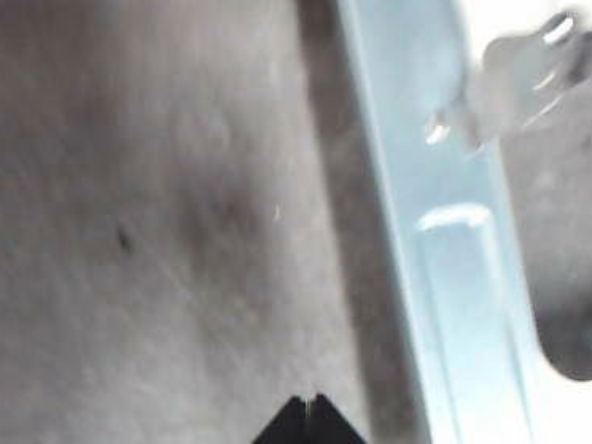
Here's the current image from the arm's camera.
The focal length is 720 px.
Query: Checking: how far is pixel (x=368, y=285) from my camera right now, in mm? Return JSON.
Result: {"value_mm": 207}
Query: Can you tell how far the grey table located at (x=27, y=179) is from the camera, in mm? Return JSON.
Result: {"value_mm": 185}
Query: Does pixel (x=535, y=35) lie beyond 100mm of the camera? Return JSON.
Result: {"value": true}
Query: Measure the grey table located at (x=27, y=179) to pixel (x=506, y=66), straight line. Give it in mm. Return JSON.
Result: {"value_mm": 119}
